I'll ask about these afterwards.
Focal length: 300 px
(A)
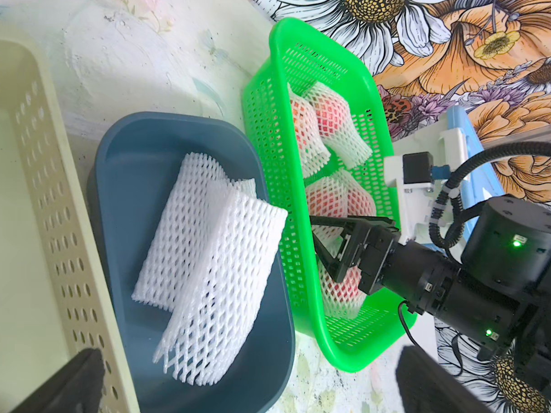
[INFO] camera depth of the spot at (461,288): 29.2 cm.
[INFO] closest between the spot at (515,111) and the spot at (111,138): The spot at (111,138).
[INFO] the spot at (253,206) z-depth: 24.2 cm.
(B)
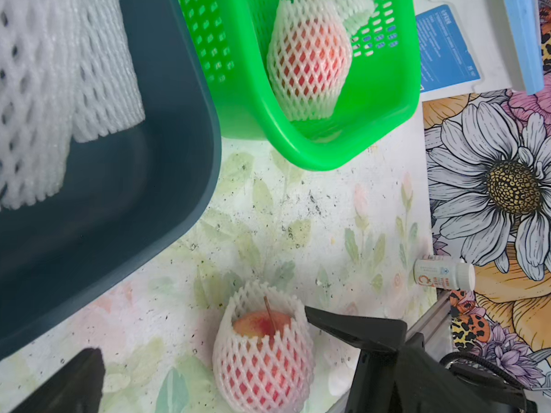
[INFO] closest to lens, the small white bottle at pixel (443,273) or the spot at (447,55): The spot at (447,55).
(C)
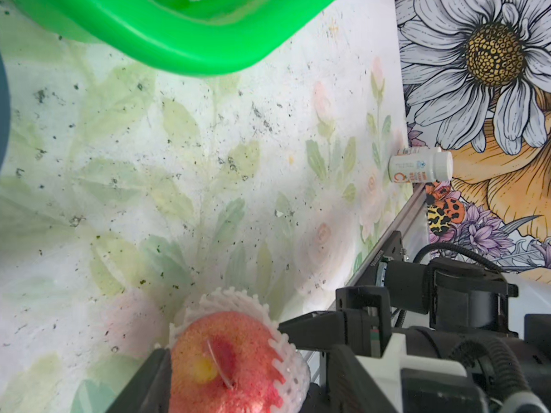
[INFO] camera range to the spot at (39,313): 13.6 cm.
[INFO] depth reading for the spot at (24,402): 13.3 cm.
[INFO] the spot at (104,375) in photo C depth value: 16.1 cm.
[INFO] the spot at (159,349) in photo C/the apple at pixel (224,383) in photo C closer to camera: The spot at (159,349) in photo C.
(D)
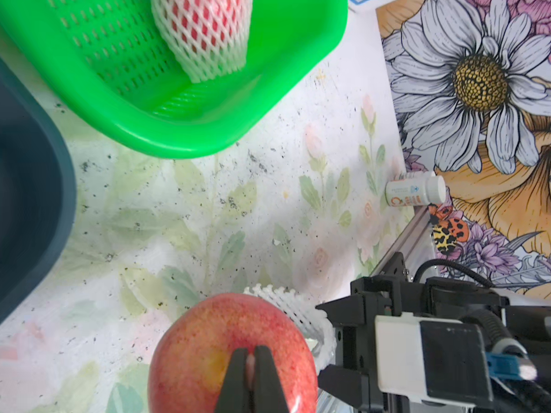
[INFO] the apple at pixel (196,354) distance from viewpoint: 9.3 cm.
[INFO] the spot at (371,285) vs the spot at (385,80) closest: The spot at (371,285).
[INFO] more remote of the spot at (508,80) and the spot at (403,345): The spot at (508,80).
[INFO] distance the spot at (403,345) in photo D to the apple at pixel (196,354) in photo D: 10.8 cm.
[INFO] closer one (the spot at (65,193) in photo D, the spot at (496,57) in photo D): The spot at (65,193) in photo D.
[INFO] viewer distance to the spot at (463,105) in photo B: 67.7 cm.
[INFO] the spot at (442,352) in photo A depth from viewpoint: 80.7 cm.
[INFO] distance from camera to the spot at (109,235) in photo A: 19.4 cm.
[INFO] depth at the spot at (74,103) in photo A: 24.9 cm.
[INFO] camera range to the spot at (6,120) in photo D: 12.4 cm.
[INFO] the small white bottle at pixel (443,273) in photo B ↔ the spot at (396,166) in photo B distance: 18.4 cm.
